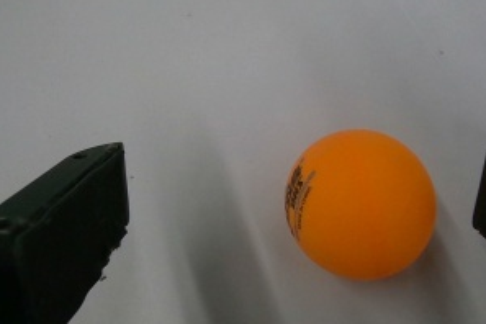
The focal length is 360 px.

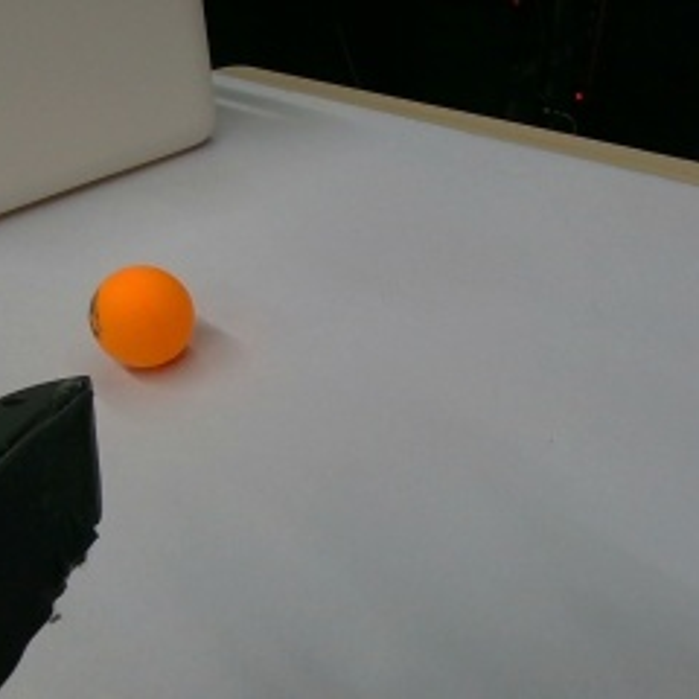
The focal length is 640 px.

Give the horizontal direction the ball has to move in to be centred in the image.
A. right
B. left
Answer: A.
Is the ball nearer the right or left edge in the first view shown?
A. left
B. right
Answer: B.
